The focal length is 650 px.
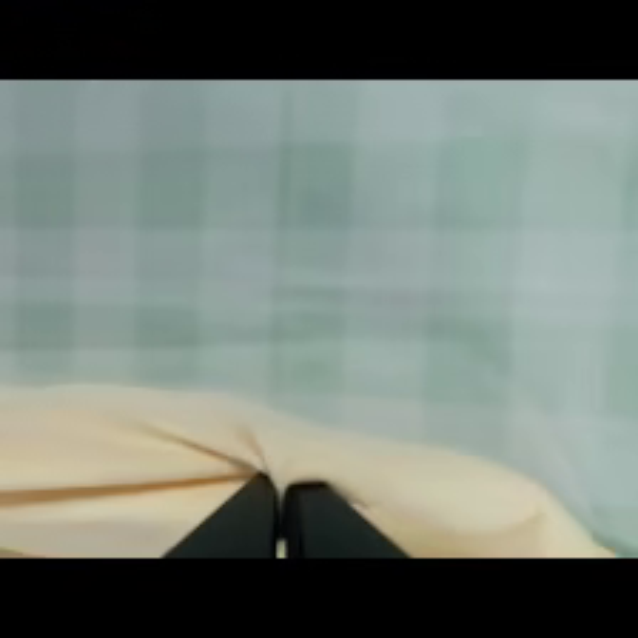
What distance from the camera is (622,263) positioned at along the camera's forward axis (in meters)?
0.286

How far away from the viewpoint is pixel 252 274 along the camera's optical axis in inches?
13.20

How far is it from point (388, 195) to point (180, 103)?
11.9 centimetres

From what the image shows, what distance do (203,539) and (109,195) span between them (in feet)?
0.842

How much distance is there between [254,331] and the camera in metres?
0.338

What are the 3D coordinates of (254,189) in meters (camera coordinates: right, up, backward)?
(-0.011, 0.083, -0.328)

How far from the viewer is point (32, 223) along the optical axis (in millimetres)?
369

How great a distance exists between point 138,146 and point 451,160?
162 millimetres

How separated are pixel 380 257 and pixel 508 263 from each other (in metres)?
0.059

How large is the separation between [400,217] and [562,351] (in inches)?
3.81

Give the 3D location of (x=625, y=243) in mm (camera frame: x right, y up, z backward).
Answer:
(152, 49, -287)

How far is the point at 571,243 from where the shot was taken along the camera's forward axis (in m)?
0.293

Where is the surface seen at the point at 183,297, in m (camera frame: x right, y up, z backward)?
(-0.050, 0.030, -0.348)

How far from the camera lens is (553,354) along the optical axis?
0.979 ft

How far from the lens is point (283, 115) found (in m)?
0.323

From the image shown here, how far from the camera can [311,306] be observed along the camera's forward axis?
328 millimetres

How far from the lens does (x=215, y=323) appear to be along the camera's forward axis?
344mm

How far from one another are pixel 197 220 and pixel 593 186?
18.7 cm
